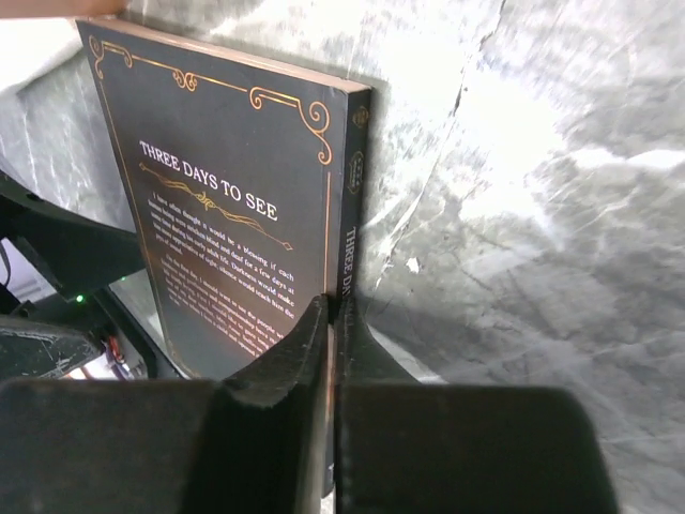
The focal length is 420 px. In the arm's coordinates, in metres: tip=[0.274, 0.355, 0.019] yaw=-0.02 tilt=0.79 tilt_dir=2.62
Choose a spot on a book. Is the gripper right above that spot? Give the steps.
Book: pixel (239, 147)
Where the gripper would land: (349, 298)
Error right in the picture ≈ -0.036 m
Error up in the picture ≈ 0.052 m
Picture right, in the arm's axes = (cos(yaw), sin(yaw)) = (cos(-0.02), sin(-0.02)) = (1.000, -0.020)
Picture up, in the arm's axes = (-sin(yaw), cos(yaw)) = (0.020, 1.000)
Move = error right * picture right + error up * picture up = -0.036 * (1.000, -0.020) + 0.052 * (0.020, 1.000) = (-0.035, 0.053) m
New position = tip + move = (0.274, 0.355) + (-0.035, 0.053) = (0.239, 0.408) m
Length of the move = sqrt((-0.035)^2 + 0.053^2) = 0.064 m
Lined up (within 0.02 m)? 0.064 >= 0.02, so no
